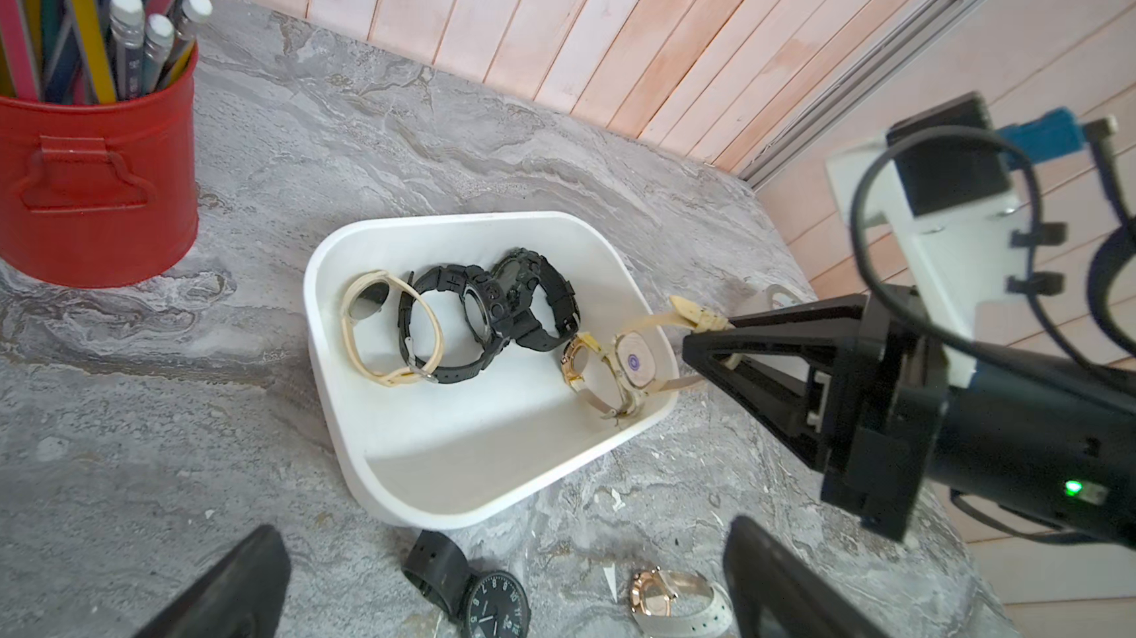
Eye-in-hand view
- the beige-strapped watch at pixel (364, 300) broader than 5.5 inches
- no
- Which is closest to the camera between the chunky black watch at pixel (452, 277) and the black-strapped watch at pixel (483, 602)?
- the black-strapped watch
